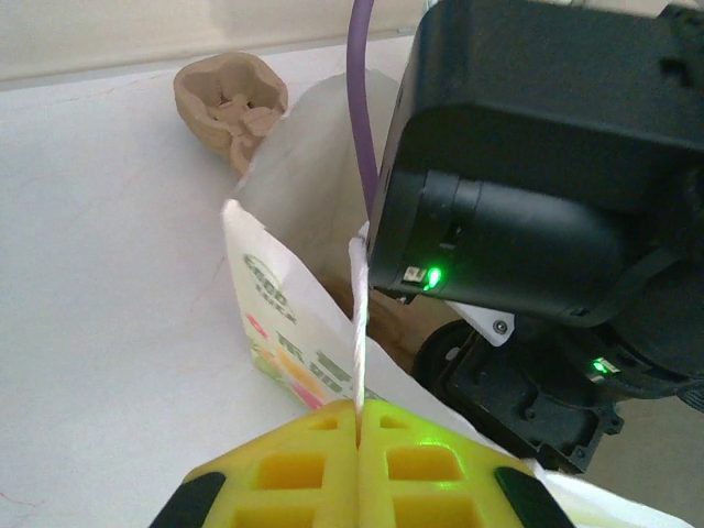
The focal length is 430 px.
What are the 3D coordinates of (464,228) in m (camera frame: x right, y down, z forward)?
(0.024, -0.008, 0.094)

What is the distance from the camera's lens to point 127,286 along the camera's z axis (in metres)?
0.414

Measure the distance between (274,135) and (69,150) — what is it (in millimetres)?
394

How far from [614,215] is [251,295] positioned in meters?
0.165

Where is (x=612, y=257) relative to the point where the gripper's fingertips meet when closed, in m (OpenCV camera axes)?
(0.056, -0.036, 0.002)

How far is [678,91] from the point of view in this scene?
0.079 m

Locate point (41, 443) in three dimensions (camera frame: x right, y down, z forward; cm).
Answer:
(-24.9, 14.4, 34.2)

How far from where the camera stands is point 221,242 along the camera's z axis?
45.3 cm

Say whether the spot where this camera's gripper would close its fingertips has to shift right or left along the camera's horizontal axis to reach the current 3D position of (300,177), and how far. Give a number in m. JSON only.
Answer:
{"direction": "left", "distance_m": 0.031}

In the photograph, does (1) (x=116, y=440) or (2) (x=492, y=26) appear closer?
(2) (x=492, y=26)

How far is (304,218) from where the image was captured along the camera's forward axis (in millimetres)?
289

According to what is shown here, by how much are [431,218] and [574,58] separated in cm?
4.0

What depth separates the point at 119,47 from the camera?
55.3 cm

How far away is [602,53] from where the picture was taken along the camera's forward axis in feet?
0.269

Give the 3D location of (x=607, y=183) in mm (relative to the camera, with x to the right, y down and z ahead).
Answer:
(49, -16, 83)

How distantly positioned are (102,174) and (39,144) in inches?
3.23

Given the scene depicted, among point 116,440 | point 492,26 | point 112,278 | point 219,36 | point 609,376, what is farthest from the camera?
point 219,36

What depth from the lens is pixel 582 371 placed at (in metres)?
0.154

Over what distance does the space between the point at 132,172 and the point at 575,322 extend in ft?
1.598

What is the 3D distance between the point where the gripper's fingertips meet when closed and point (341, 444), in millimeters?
22

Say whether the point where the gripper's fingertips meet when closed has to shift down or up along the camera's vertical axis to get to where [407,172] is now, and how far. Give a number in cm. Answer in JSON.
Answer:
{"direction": "up", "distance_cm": 5.4}

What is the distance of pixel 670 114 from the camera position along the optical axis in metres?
0.076

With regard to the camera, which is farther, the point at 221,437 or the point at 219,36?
the point at 219,36

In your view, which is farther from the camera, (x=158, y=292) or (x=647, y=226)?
(x=158, y=292)

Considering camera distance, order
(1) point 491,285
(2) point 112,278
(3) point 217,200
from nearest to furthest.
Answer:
1. (1) point 491,285
2. (2) point 112,278
3. (3) point 217,200

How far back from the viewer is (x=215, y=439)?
1.193ft

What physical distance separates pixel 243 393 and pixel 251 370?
2.1 cm
